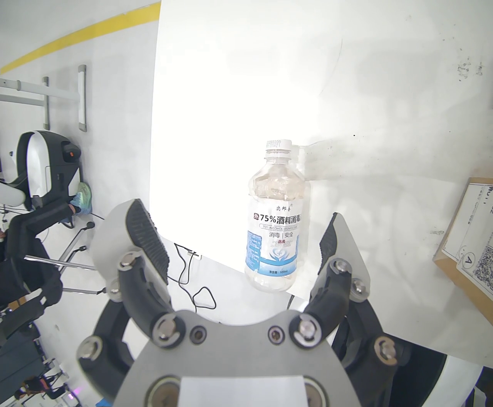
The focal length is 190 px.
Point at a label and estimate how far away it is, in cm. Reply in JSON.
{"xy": [274, 221], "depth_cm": 20.2}
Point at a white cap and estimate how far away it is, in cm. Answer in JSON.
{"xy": [272, 144], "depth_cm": 19.8}
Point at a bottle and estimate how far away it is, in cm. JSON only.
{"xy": [276, 188], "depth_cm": 19.7}
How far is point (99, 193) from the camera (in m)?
1.461
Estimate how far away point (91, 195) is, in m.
1.512
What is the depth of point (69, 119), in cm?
146.0
